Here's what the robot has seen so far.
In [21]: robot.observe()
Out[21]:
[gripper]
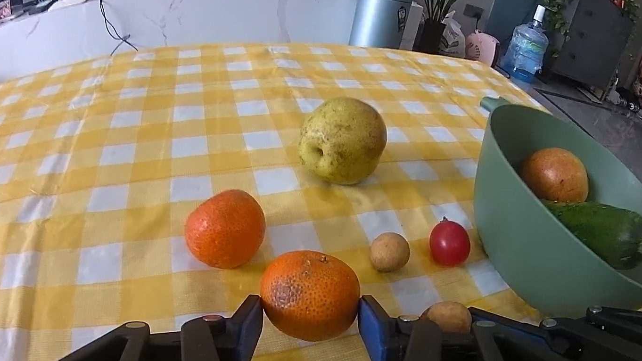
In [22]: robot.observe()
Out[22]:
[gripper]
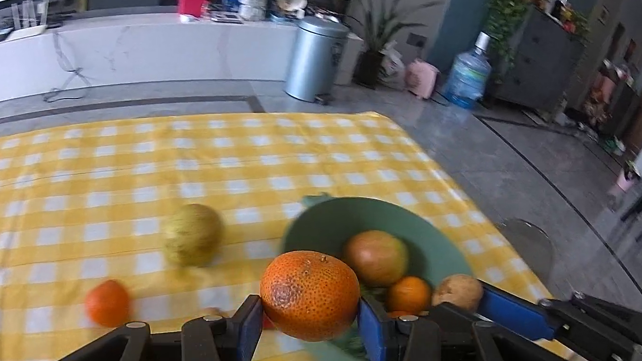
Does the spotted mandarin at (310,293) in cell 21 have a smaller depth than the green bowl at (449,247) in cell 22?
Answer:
Yes
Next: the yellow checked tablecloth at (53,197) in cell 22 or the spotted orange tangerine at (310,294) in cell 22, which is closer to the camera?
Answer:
The spotted orange tangerine
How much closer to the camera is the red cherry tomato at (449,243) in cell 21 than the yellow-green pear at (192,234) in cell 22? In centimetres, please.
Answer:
10.1 cm
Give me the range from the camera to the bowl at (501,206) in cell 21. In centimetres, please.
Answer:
18.6 cm
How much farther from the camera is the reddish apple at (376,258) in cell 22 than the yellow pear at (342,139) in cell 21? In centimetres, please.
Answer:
11.9 cm
